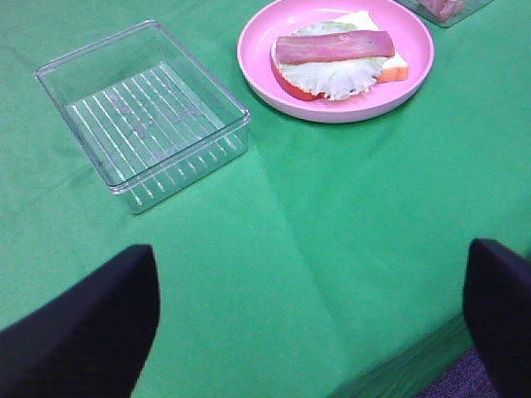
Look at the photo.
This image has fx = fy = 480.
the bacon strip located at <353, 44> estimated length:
12.6 centimetres.
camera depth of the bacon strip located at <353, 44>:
51.4 centimetres.
